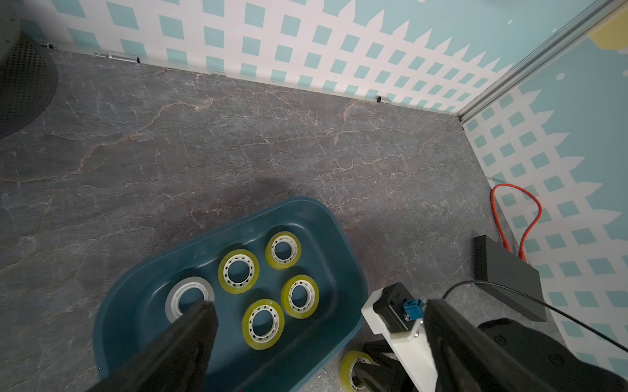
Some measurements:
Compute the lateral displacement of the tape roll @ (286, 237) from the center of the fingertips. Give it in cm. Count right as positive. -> -4.2
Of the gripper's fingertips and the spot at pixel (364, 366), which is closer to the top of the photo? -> the gripper's fingertips
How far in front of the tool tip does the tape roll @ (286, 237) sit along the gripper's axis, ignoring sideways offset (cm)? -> 18.6
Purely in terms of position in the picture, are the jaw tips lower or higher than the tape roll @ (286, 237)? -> lower
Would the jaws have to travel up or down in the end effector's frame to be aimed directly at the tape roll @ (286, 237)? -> down
